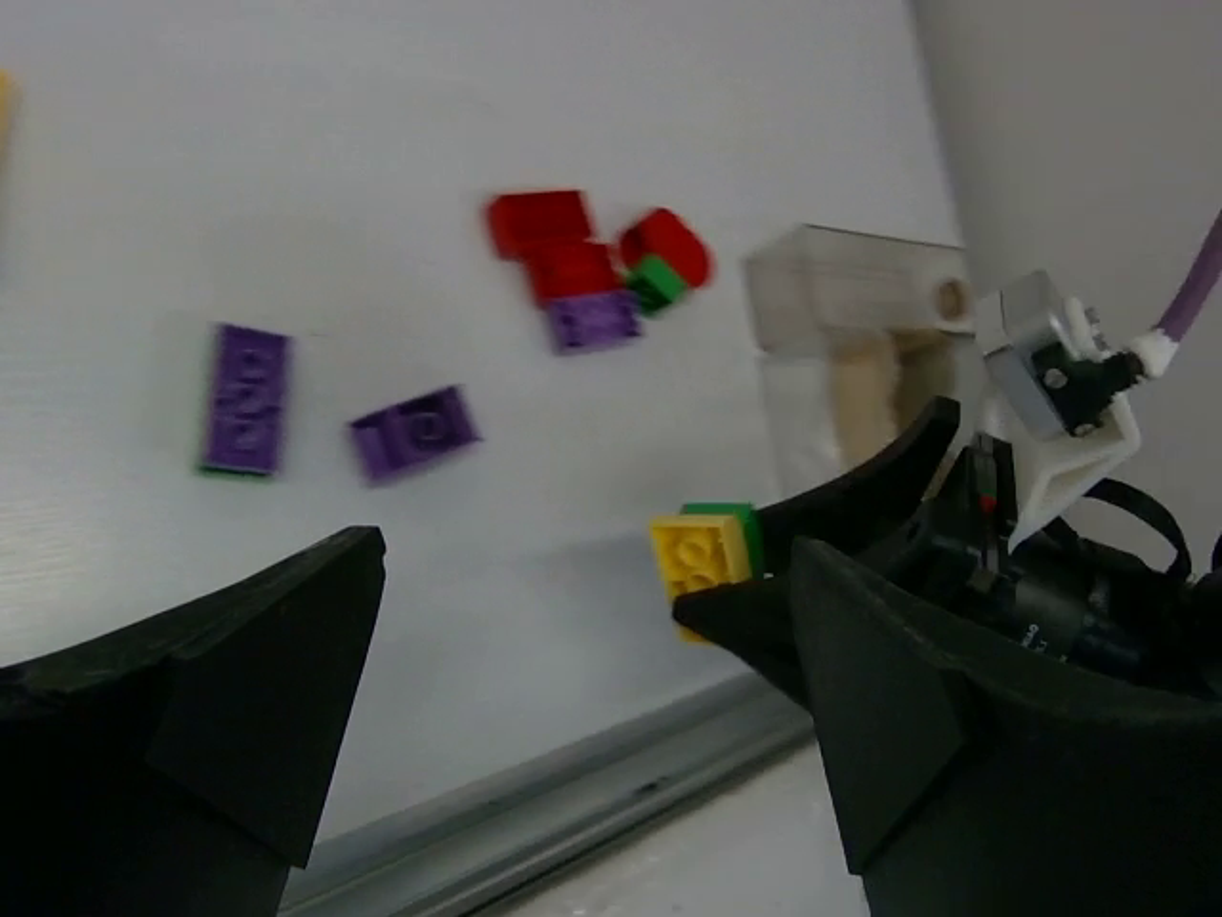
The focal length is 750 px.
**Question:** Does a 7 centimetres opening suffice to grasp the yellow lego at (697, 549) across its width? Format: JSON
**Answer:** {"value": true}

**Question:** Tell me if the purple brick at (405, 438) is wider than 1.8 centimetres. Format: JSON
**Answer:** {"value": true}

**Question:** Depth to the purple brick at (405, 438), please. I need it in cm. Format: JSON
**Answer:** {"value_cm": 34.9}

**Question:** Depth of the purple lego at (252, 358) from the viewer, in cm? Format: JSON
**Answer:** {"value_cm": 32.7}

**Question:** Estimate the camera's range to the green cube at (659, 287). I need it in cm. Format: JSON
**Answer:** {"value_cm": 47.4}

**Question:** Now find how far the purple brick at (405, 438) is from the purple lego at (252, 358). I need it in cm. Format: JSON
**Answer:** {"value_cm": 7.4}

